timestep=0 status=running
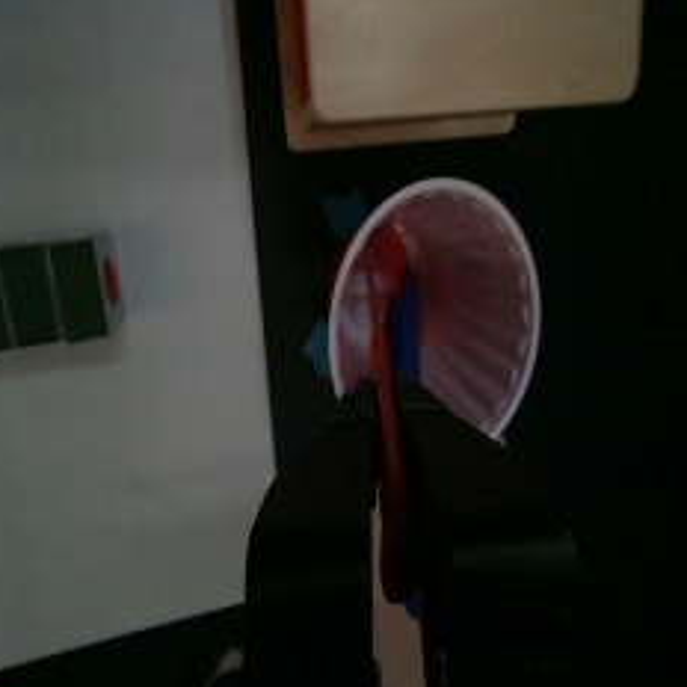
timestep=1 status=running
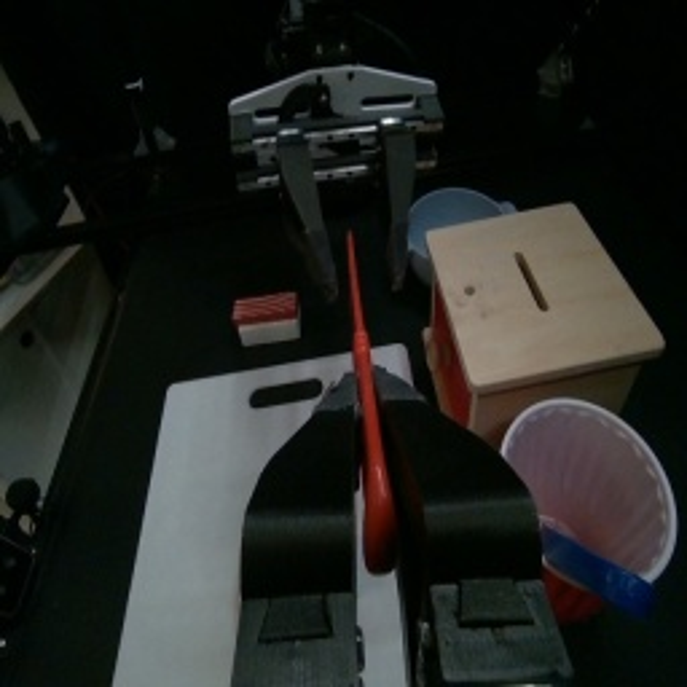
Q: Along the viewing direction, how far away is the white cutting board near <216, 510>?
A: About 39.0 centimetres
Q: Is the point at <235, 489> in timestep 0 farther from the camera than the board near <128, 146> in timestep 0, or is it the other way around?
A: The point at <235, 489> in timestep 0
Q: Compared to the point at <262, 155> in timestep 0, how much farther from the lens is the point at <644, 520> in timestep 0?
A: About 13.0 centimetres
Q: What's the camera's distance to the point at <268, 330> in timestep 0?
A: About 30.6 centimetres
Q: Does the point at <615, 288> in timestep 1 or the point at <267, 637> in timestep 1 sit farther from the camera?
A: The point at <615, 288> in timestep 1
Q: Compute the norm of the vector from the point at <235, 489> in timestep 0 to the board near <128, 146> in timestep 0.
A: About 17.5 centimetres
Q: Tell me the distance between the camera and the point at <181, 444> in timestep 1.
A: About 43.2 centimetres
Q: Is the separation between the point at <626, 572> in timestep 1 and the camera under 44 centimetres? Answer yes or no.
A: Yes
